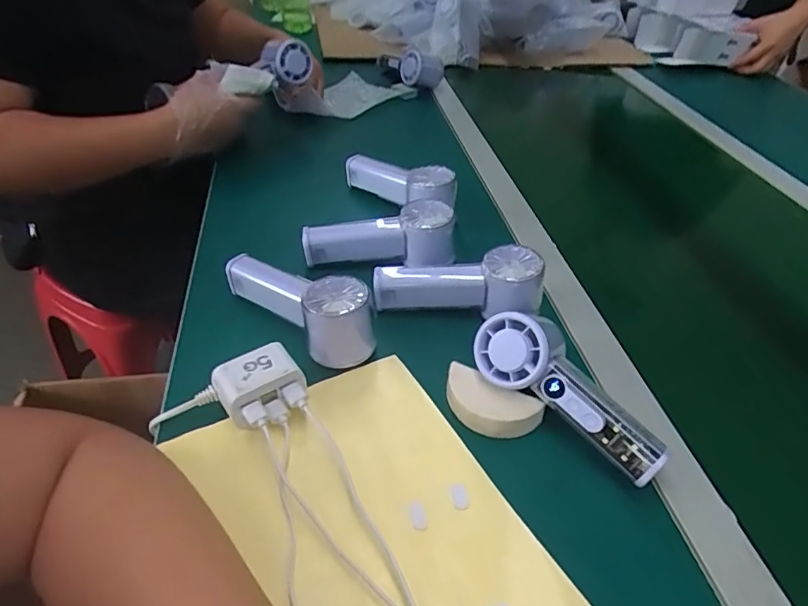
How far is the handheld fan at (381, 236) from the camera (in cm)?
53.3
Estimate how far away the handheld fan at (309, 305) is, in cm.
45.5
